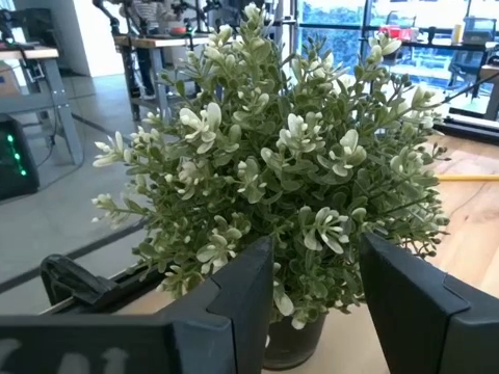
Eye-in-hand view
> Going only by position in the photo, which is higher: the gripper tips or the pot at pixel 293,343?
The gripper tips are higher in the photo.
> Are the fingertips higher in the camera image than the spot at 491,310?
Yes.
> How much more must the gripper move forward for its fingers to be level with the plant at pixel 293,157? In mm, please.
About 38 mm.
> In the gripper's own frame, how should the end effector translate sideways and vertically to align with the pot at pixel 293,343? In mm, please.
The in-plane displacement from the gripper axis to the pot at pixel 293,343 amounts to 4 mm to the left and 123 mm down.
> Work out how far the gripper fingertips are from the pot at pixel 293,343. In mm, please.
The fingertips are 150 mm from the pot at pixel 293,343.
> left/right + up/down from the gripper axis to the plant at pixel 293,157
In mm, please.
In the gripper's own frame, pointing the fingers straight at the plant at pixel 293,157 calls for a shift of 6 mm to the left and 21 mm up.
